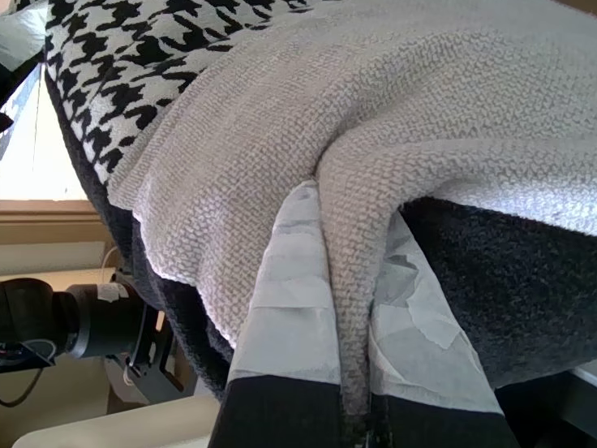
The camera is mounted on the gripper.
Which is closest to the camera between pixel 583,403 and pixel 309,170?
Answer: Closer: pixel 309,170
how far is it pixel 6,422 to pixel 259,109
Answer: It's about 1807 millimeters.
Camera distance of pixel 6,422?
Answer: I'd estimate 1576 millimeters.
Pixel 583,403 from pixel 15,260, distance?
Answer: It's about 1677 millimeters.
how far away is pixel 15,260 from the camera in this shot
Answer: Around 1672 millimeters.
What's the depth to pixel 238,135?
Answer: Around 138 millimeters.
